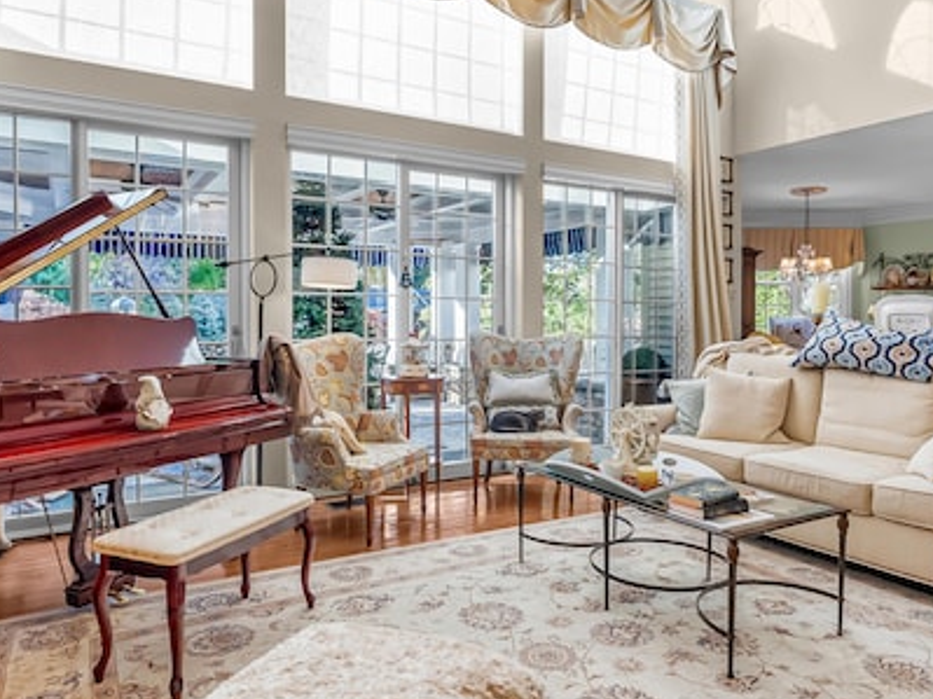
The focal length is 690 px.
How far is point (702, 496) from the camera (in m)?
2.398
